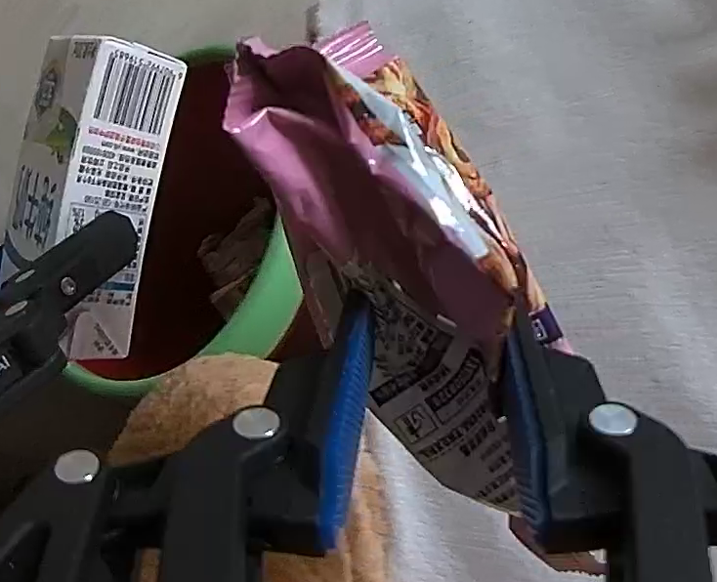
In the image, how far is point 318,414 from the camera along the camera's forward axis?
86mm

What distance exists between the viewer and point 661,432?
0.07m

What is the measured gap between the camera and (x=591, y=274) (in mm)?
256

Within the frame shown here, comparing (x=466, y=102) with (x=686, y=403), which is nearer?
(x=686, y=403)

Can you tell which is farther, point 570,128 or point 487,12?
point 487,12

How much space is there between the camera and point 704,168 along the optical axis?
24.2 cm

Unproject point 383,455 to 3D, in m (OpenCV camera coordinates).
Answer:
(0.010, 0.076, 0.269)

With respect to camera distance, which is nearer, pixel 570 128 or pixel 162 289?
pixel 570 128

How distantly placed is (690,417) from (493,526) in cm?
9.4

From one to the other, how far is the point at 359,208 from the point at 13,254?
0.16 meters

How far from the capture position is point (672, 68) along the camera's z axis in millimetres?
260

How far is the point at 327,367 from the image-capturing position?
96mm

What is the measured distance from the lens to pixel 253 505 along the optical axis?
0.242 feet

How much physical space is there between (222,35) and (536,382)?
0.45 metres

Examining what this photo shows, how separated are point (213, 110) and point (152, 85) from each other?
0.26m

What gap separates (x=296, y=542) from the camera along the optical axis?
0.237ft

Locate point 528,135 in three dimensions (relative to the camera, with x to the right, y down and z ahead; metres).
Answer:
(0.086, -0.078, 0.288)

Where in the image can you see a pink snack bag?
(401, 180)
